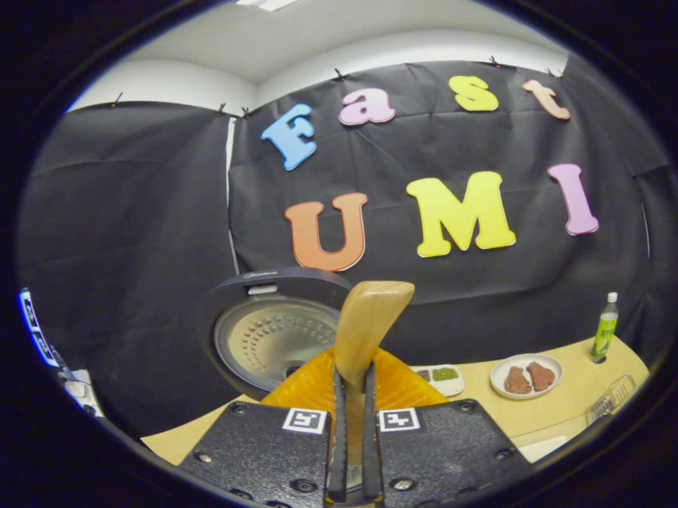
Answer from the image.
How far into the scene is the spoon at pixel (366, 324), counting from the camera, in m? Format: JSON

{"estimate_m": 0.100}

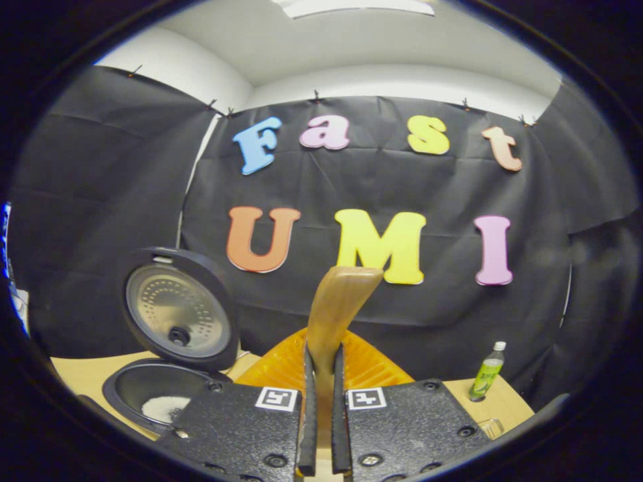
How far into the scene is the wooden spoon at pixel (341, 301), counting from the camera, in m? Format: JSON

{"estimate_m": 0.101}

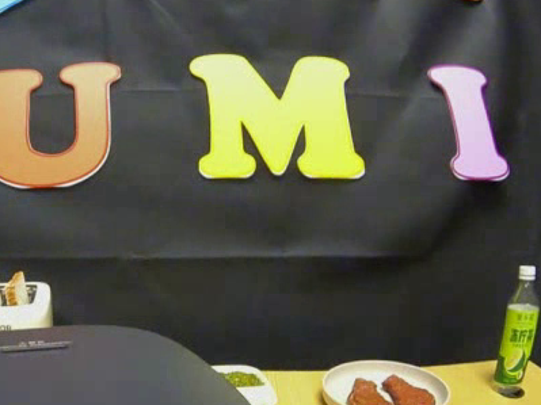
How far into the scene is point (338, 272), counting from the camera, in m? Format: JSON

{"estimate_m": 0.800}

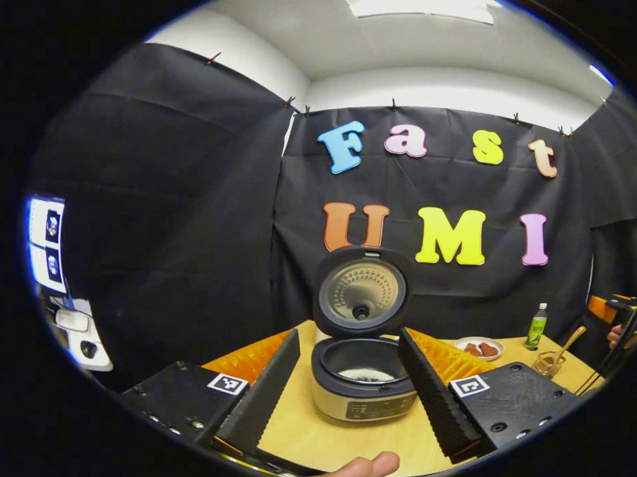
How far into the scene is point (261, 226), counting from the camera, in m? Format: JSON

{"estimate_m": 1.009}

